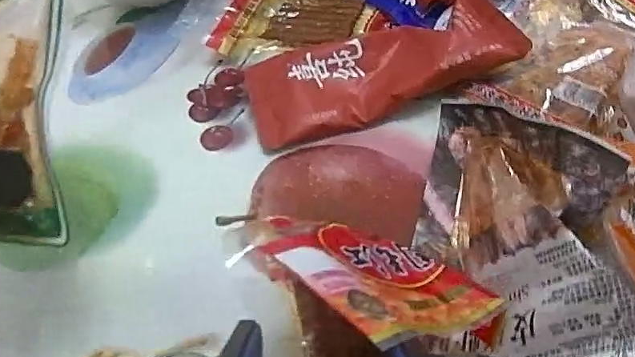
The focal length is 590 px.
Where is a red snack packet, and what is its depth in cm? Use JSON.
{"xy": [328, 87], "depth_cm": 29.9}
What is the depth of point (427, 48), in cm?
29.8
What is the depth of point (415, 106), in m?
0.299
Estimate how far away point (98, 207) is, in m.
0.271
